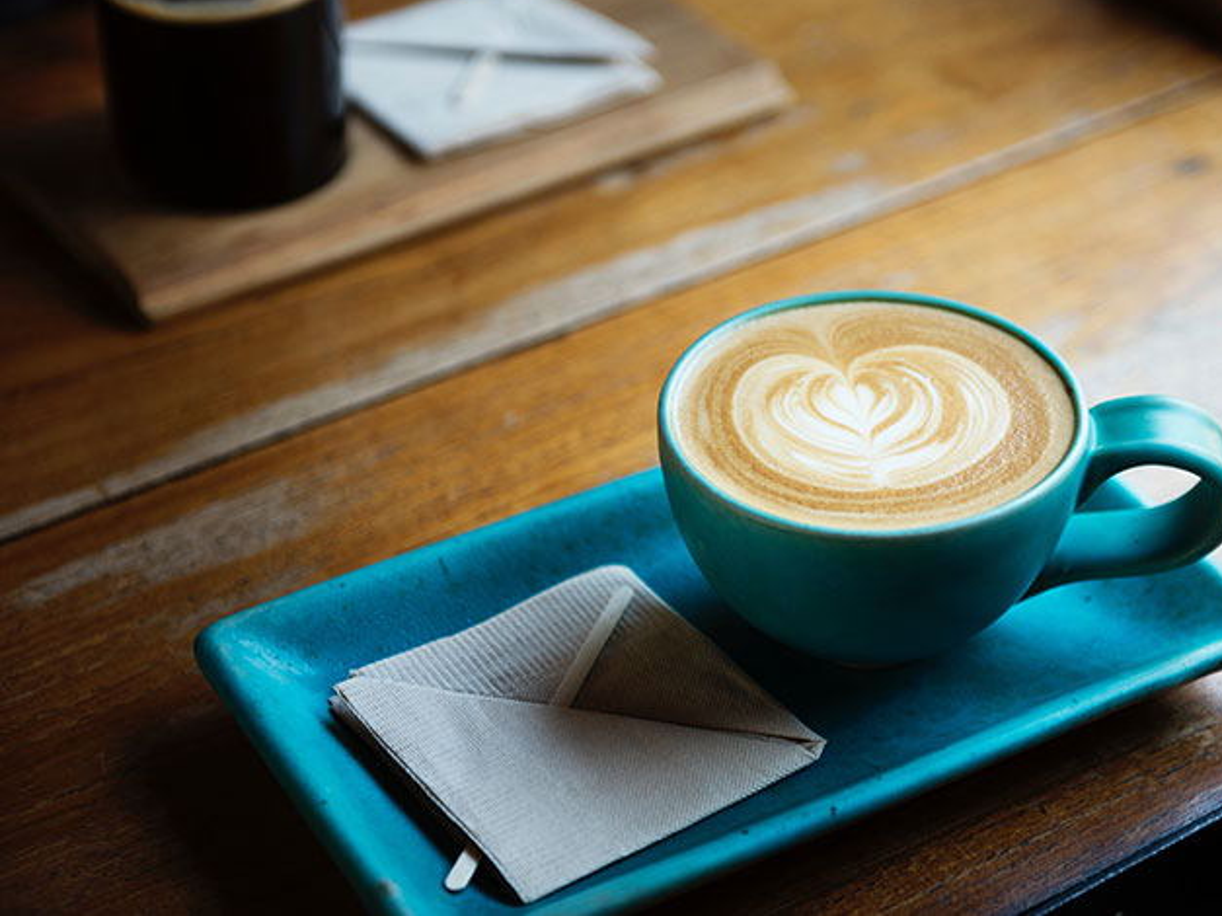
Estimate depth: the point at [262, 511].
A. 1.309 metres
B. 0.304 metres
C. 2.716 metres
D. 0.630 metres
D
Depth to the teal ceramic cup at [963, 552], please.
A. 0.517 metres
B. 0.266 metres
A
Camera-to-white napkin at [585, 745] range?
A. 0.528 metres
B. 1.120 metres
C. 0.769 metres
D. 1.632 metres
A
Estimate the real-world distance between the point at [345, 312] and the cup rim at [879, 533].
A. 0.512 metres
B. 0.067 metres
C. 0.260 metres
D. 0.132 metres
C
Does the coffee cup handle at [1162, 521] sit beyond the 0.7 metres mark from the camera?
A. No
B. Yes
A
Which is closer: the point at [455, 568], the point at [345, 312]?
A. the point at [455, 568]
B. the point at [345, 312]
A
What's the distance to the cup rim at [879, 533] from the camera position?
A. 1.682 metres
B. 0.926 metres
C. 0.281 metres
D. 0.510 metres
D
